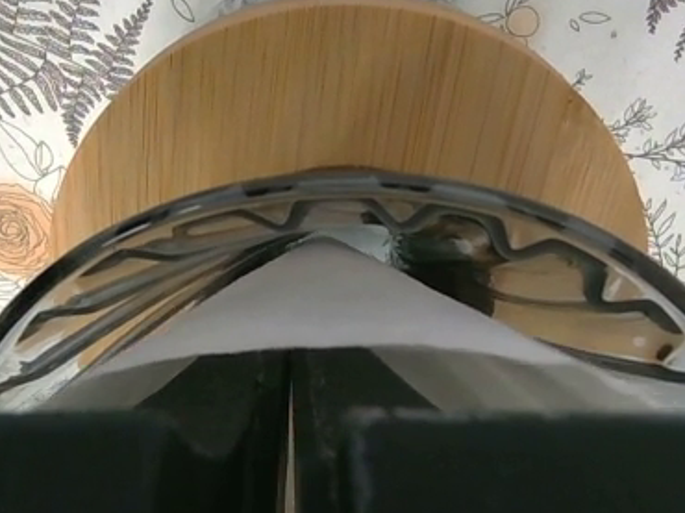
Q1. Less than 16 cm from the camera: is that where point (78,126) is? Write 1 for yes and 0 for no.
A1. 0

Q2. Distance from camera to point (569,2): does it exceed 50 cm? Write 1 for yes and 0 for no.
A2. 0

Q3. How much distance lies between point (569,2) and point (17,193), point to point?
A3. 19.8 cm

Q4. Estimate depth: point (12,234).
A4. 26.3 cm

Q5. Compare the depth of point (50,99) and point (136,167). Which is farther?
A5. point (50,99)

Q6. Is point (17,193) in excess of 10 cm from the lens? Write 1 for yes and 0 for no.
A6. 1

